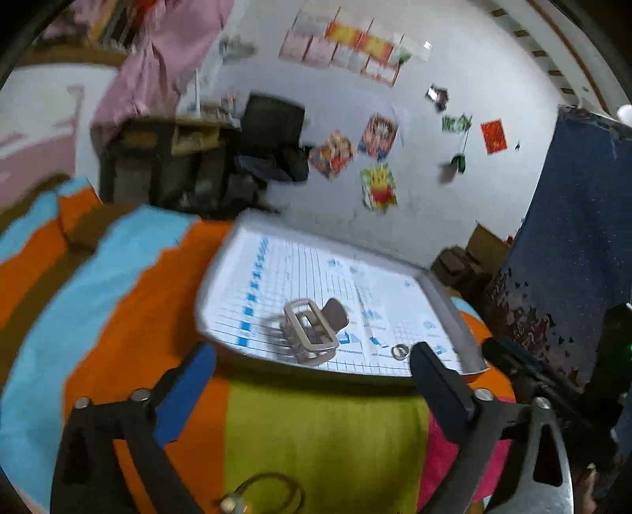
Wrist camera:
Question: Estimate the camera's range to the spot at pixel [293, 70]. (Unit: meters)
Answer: around 1.400 m

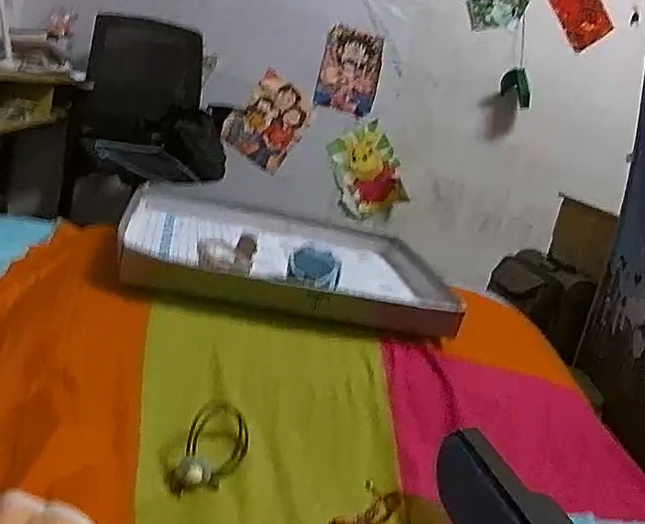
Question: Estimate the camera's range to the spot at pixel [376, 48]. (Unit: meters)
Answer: around 2.315 m

